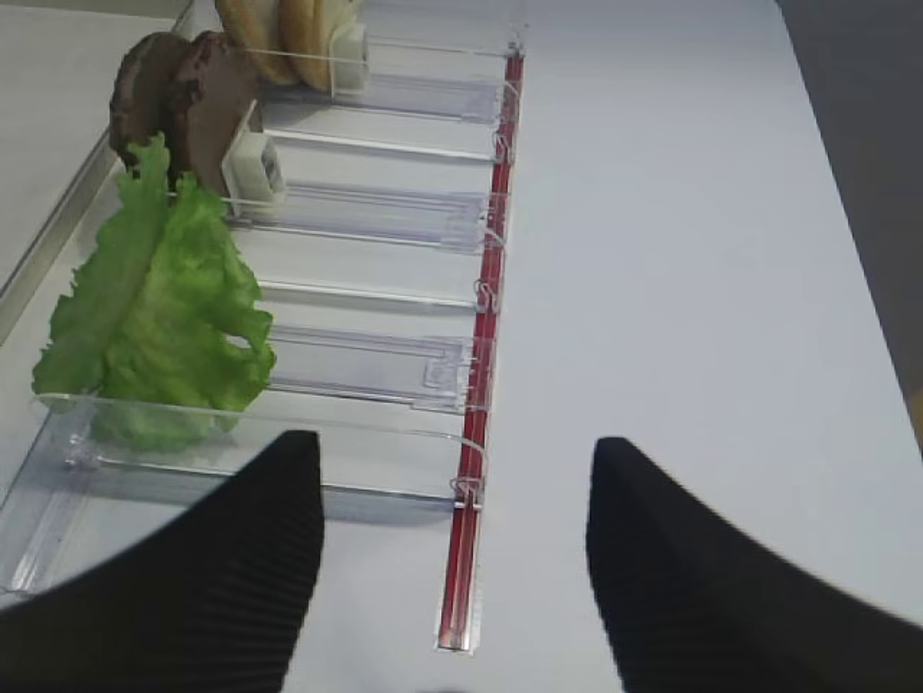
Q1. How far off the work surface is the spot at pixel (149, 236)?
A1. 7.8cm

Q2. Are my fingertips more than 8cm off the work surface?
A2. Yes

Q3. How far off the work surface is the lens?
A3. 28.5cm

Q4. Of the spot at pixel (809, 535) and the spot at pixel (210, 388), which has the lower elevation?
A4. The spot at pixel (809, 535)

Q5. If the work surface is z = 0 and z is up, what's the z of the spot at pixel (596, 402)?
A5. 0.0cm

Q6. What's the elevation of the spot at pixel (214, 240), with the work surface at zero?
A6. 8.8cm

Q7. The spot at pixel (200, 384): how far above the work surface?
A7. 3.4cm

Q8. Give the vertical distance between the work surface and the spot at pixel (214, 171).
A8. 4.7cm

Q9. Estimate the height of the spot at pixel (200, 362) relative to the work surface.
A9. 4.4cm

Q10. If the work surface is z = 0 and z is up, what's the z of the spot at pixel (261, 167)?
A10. 3.8cm

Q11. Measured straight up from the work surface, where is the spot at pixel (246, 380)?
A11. 4.2cm

